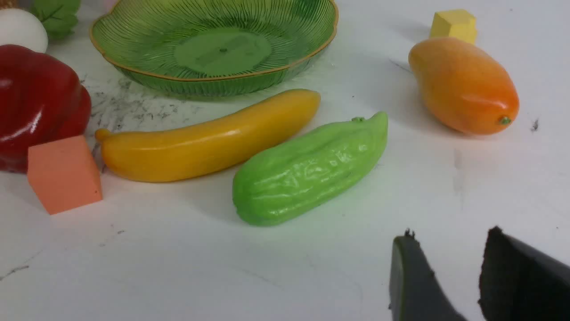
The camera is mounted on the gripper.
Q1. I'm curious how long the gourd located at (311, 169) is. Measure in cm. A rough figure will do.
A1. roughly 12 cm

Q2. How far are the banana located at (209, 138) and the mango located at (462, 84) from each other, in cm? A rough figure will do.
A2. roughly 19 cm

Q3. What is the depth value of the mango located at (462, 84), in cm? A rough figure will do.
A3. roughly 31 cm

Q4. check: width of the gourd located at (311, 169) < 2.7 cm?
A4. no

